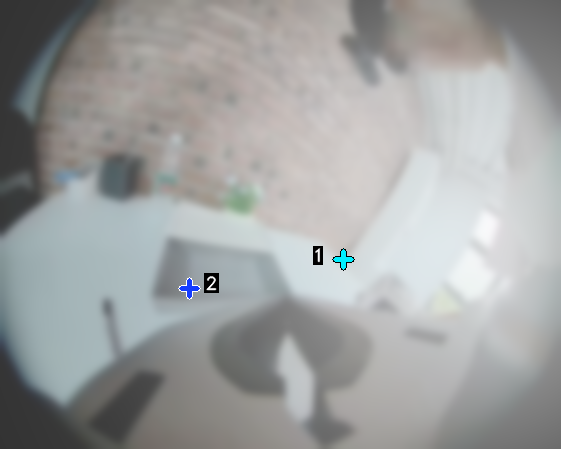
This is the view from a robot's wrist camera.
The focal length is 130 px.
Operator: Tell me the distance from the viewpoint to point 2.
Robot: 19.7 centimetres
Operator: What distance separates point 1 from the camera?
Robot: 135.1 centimetres
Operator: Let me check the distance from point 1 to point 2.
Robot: 143.9 centimetres
